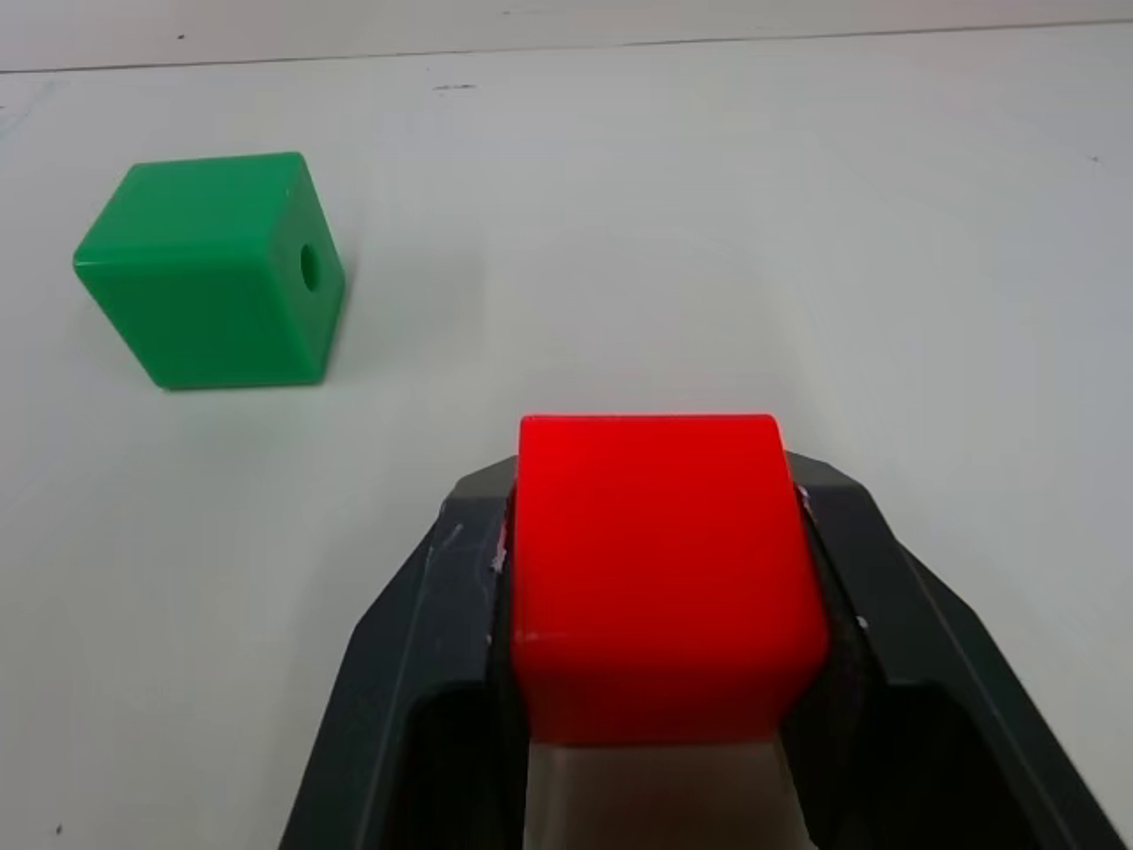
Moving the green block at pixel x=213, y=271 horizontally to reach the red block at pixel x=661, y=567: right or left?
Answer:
right
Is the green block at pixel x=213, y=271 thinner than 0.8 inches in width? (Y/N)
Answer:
N
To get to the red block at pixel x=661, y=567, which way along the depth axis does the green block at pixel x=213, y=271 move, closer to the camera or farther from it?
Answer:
closer
